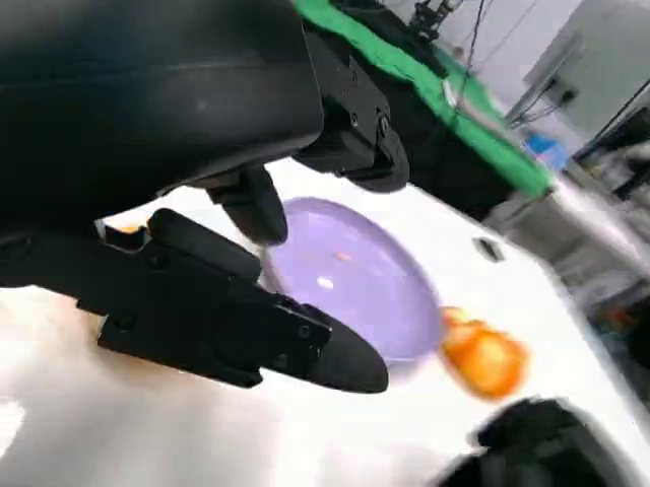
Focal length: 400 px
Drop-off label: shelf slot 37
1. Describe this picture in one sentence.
A black robot gripper reaches over a white table that holds a round purple plate and a blurry orange object, with a cluttered room behind.
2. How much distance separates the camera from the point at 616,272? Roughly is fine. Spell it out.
Two thousand two hundred nineteen millimetres.
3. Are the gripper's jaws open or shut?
The gripper's jaws are open.
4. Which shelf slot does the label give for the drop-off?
The label gives shelf slot 37.
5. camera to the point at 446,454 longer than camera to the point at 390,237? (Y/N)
N.
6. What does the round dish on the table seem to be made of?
Probably plastic.
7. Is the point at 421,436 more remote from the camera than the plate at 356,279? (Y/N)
N.
